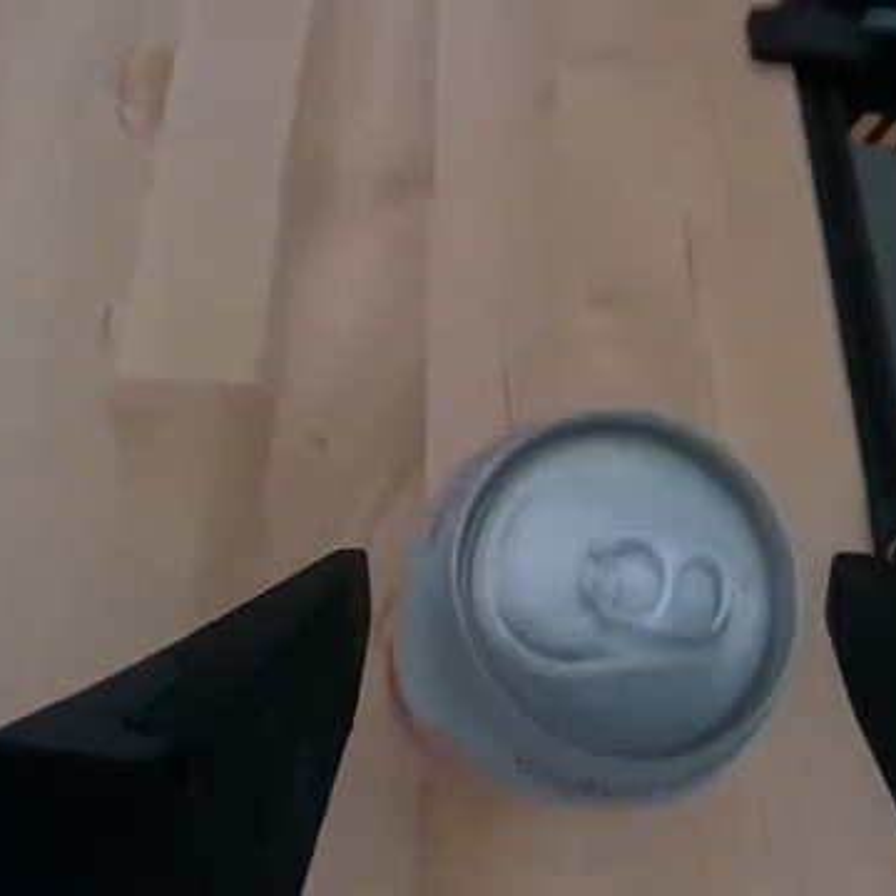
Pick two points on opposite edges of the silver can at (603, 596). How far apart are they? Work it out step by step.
Actual size ≈ 6.2 cm
Edges: (553, 798), (649, 417)
Apparent size = √((649 − 553)² + (798 − 417)²) = 393 px
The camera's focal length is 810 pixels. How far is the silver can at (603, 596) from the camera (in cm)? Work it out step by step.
Distance = focal length × actual size ÷ apparent size = 810 × 6.2 ÷ 393 = 12.8 cm
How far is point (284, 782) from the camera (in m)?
0.08
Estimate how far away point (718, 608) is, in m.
0.13
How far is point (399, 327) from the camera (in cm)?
26.5
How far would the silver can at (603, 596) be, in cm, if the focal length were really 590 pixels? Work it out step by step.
Distance = focal length × actual size ÷ apparent size = 590 × 6.2 ÷ 393 = 9.3 cm
